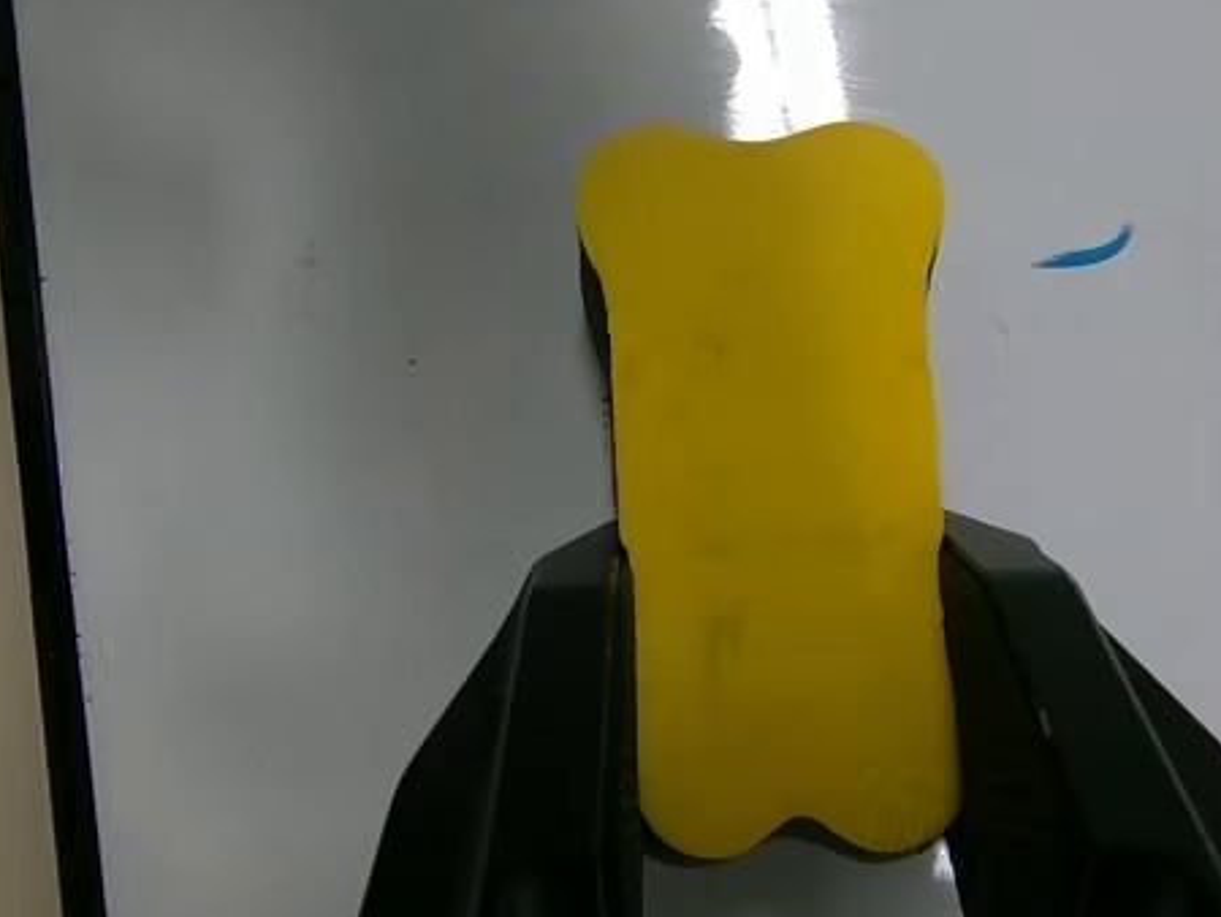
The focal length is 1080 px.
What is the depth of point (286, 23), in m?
0.124
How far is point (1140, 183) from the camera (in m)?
0.124
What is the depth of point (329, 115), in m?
0.122
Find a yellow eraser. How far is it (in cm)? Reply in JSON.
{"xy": [766, 440], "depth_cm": 9.0}
